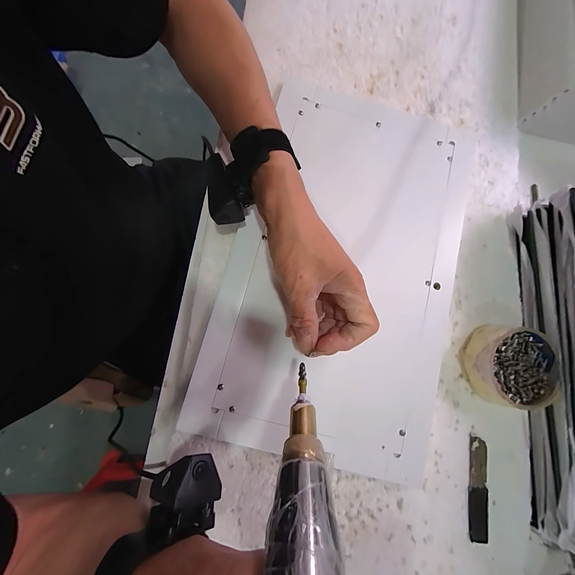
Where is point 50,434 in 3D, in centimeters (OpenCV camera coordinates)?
(-88.0, 54.6, 97.9)

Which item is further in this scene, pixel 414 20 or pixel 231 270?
pixel 414 20

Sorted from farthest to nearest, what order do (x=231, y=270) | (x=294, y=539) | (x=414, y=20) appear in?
(x=414, y=20), (x=231, y=270), (x=294, y=539)

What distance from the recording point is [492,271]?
12.92 inches

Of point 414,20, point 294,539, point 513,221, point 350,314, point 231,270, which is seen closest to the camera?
point 294,539

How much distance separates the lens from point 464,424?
29.5 cm

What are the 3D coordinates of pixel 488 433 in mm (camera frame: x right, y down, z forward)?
(223, 162, 292)

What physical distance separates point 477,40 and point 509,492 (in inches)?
23.33

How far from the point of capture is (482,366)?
274 mm

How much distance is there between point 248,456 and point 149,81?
1.66 m

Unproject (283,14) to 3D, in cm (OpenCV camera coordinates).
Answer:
(-0.5, -37.9, 36.5)

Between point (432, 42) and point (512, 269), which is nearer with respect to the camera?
point (512, 269)

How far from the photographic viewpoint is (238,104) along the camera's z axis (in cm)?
23.7

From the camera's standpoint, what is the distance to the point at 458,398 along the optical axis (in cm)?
30.0

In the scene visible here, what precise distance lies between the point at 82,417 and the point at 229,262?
1.20m

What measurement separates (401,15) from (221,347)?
1.694 ft

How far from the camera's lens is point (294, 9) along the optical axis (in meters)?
0.37

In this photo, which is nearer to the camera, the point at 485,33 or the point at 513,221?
the point at 513,221

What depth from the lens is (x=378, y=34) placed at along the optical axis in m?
0.37

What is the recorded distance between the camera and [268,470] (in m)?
0.27

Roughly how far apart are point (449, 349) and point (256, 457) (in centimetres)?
24.8

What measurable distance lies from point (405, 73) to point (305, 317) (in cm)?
38.0

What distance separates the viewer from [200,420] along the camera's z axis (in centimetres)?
26.1
